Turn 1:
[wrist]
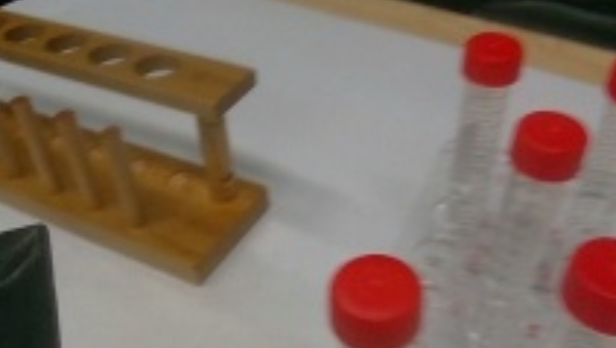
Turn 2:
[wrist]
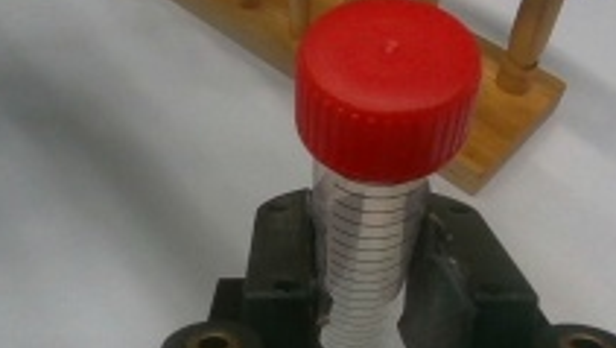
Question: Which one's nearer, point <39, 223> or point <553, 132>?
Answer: point <39, 223>

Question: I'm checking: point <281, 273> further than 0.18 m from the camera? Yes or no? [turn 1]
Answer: yes

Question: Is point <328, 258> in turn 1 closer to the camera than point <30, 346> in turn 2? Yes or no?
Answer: no

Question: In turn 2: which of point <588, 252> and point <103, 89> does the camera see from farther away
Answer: point <103, 89>

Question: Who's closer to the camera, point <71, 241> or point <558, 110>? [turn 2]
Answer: point <71, 241>

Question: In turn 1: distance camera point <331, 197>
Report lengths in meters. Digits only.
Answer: 0.359

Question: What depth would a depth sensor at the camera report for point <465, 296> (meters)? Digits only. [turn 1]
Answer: 0.209

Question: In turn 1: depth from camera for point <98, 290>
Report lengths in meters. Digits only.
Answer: 0.308

